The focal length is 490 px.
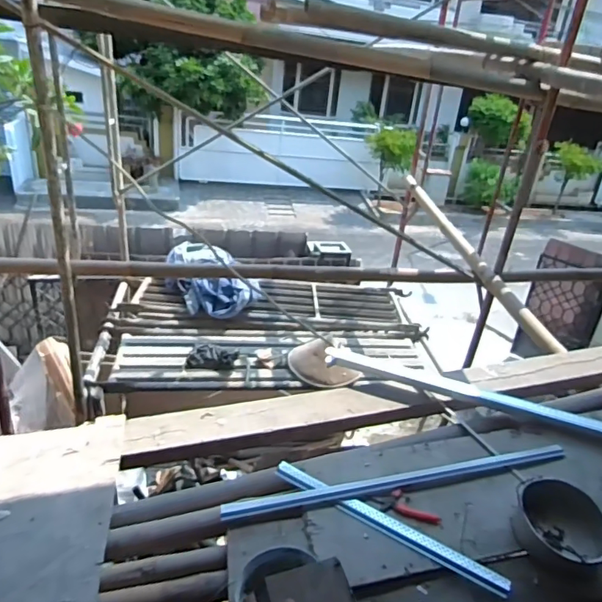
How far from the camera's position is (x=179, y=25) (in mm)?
1603

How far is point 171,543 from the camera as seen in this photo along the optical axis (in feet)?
3.489

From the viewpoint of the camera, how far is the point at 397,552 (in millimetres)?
1011

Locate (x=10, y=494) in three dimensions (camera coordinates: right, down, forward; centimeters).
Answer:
(-65.0, 43.6, 114.6)

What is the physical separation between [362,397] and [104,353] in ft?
5.790

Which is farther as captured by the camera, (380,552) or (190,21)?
(190,21)

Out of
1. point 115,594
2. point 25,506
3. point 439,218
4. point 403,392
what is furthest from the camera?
point 439,218

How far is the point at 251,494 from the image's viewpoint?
1.182 meters

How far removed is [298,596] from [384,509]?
1.977ft

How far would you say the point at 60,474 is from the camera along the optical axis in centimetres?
118.3

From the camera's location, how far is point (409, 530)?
1058 mm

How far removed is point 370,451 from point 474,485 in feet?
0.863

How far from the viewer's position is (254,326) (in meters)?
2.910

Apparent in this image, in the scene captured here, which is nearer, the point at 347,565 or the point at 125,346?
the point at 347,565

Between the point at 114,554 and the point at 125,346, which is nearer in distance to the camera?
the point at 114,554

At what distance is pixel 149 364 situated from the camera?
258.6 centimetres

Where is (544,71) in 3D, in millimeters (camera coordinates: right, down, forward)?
(927, -873, 1803)

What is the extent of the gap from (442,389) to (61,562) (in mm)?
1013

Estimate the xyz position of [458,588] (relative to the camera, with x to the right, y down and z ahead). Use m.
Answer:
(0.316, 0.575, 0.967)

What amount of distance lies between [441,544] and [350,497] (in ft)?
0.699

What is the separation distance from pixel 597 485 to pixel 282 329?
1.980 m

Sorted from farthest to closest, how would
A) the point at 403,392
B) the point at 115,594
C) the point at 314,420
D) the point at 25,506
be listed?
the point at 403,392
the point at 314,420
the point at 25,506
the point at 115,594

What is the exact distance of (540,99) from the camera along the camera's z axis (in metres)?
1.996
